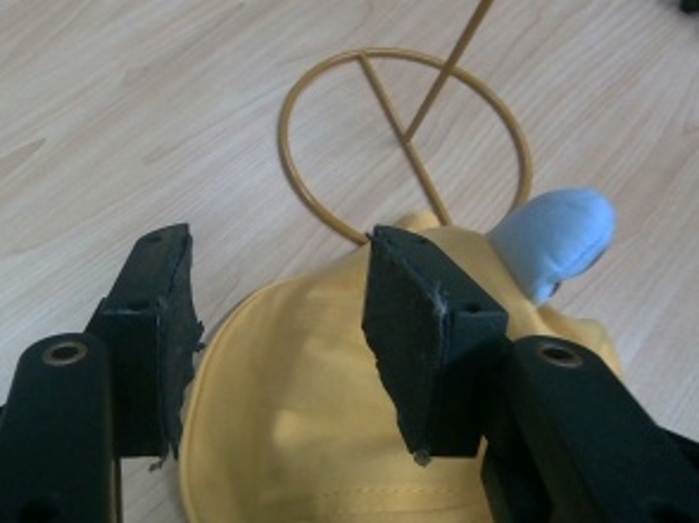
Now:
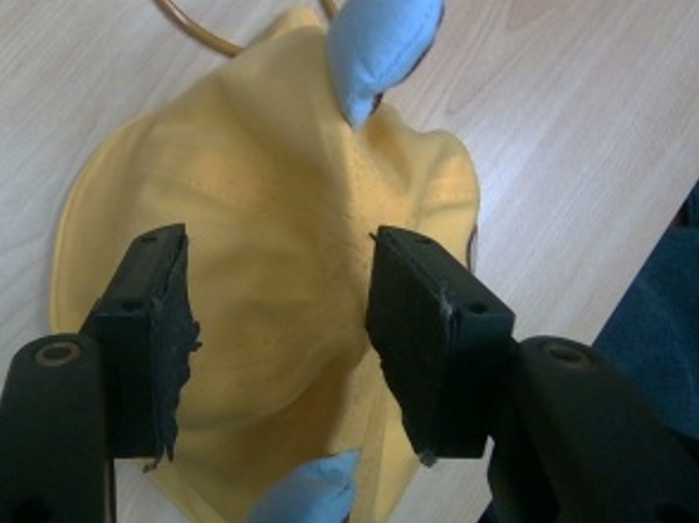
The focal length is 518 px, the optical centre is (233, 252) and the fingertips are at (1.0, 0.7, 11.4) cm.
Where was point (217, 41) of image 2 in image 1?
[347, 230]
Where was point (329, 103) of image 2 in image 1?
[510, 284]
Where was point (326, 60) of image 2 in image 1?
[499, 252]
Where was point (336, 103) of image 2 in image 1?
[518, 285]
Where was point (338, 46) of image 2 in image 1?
[520, 241]
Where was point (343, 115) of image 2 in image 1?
[527, 295]
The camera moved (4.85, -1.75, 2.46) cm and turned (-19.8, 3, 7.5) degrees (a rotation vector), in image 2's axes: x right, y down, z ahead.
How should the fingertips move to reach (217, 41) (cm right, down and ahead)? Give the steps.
Same point in image 1: (347, 230)
Lens distortion: small
Corrected for the turn = (347, 230) rotated by (19.8, -3, -7.5) degrees = (310, 27)
Disparity in x = 310 - 217 = 93 px
Pixels from centre = 310 - 233 = 77 px
Depth = (focal length * move right - pixels from centre * move ahead) / disparity = (518 * 4.85 - 77 * 2.46) / 93 = (2512.3 - 189.42) / 93 = 2322.88 / 93 = 25.0 cm
Right of the camera = (x - centre x) * depth / focal length = (217 - 233) * 25.0 / 518 = -0.8 cm
Down from the camera = (y - centre y) * depth / focal length = (41 - 252) * 25.0 / 518 = -10.2 cm
Offset = (right, down, depth) - fingertips = (-0.8, -10.2, 25.0) - (1.0, 0.7, 11.4) = (-1.8, -10.9, 13.6) cm
Between the fingers? no
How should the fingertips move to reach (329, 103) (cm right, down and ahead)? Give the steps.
Same point in image 1: (510, 284)
Lens distortion: small
Corrected for the turn = (510, 284) rotated by (19.8, -3, -7.5) degrees = (479, 66)
Disparity in x = 479 - 329 = 150 px
Pixels from centre = 479 - 233 = 246 px
Depth = (focal length * move right - pixels from centre * move ahead) / disparity = (518 * 4.85 - 246 * 2.46) / 150 = (2512.3 - 605.16) / 150 = 1907.14 / 150 = 12.7 cm
Right of the camera = (x - centre x) * depth / focal length = (329 - 233) * 12.7 / 518 = 2.4 cm
Down from the camera = (y - centre y) * depth / focal length = (103 - 252) * 12.7 / 518 = -3.7 cm
Offset = (right, down, depth) - fingertips = (2.4, -3.7, 12.7) - (1.0, 0.7, 11.4) = (1.4, -4.4, 1.3) cm
Between the fingers? no
